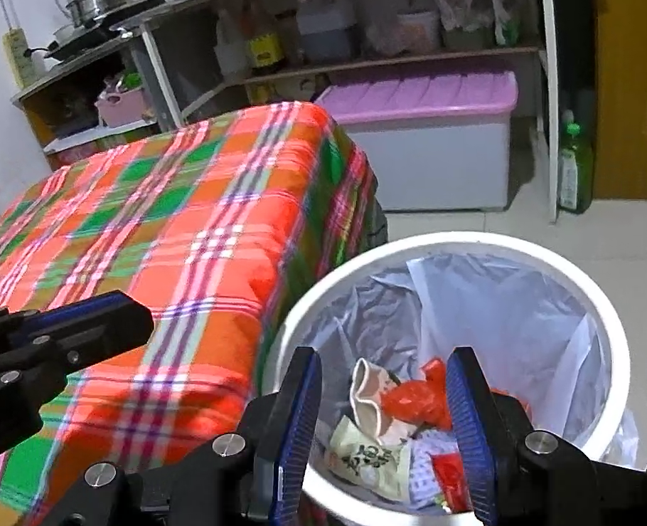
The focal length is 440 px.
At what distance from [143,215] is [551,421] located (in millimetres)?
437

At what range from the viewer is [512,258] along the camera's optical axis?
325mm

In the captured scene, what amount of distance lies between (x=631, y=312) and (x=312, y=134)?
2.415 ft

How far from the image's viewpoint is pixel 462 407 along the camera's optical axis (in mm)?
100

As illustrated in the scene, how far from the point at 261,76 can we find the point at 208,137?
2.772 feet

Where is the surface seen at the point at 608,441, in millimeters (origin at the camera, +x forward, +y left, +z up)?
(180, -147, -97)

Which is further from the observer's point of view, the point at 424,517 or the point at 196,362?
the point at 196,362

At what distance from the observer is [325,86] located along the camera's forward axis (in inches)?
51.27

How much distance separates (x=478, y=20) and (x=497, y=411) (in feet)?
3.84

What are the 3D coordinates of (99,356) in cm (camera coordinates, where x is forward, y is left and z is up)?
(14.6, 8.5, -3.5)

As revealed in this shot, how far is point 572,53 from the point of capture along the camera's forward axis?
89.5cm

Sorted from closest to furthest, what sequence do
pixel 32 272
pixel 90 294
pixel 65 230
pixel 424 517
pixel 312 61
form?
1. pixel 424 517
2. pixel 90 294
3. pixel 32 272
4. pixel 65 230
5. pixel 312 61

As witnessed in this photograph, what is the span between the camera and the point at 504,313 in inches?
13.64

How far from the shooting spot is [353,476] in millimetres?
307

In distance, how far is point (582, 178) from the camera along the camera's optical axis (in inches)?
37.00

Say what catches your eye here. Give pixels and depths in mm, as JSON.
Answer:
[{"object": "paper cup", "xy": [367, 397], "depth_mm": 377}, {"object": "pale green packet", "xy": [370, 461], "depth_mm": 326}]

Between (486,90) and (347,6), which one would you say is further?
(347,6)

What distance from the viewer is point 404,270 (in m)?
0.37
